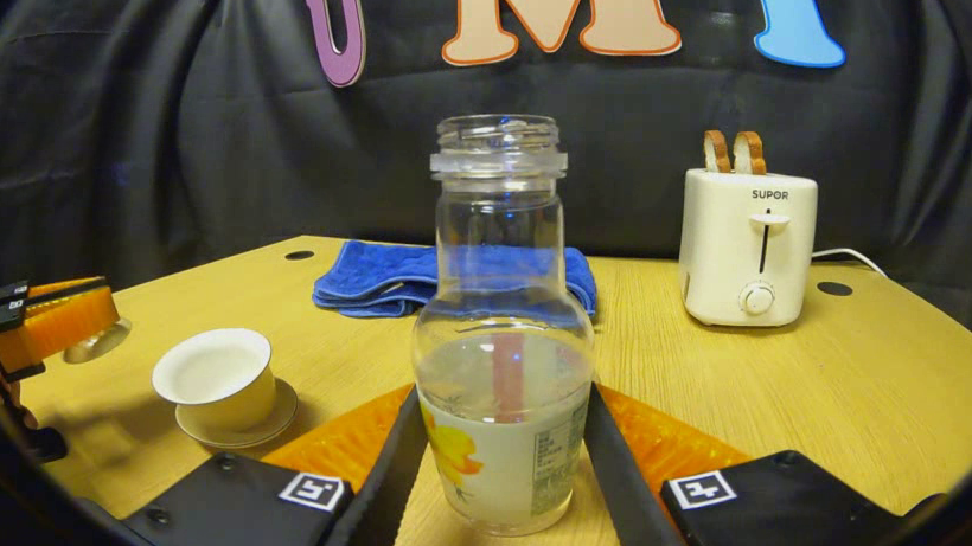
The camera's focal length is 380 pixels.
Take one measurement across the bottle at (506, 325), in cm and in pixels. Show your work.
Real size ≈ 5.5 cm
Endpoints: (415, 325), (590, 325)
Apparent size = 590 − 415 = 175 px
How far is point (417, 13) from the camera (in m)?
0.54
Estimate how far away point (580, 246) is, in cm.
59.2
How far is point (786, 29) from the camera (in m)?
0.38
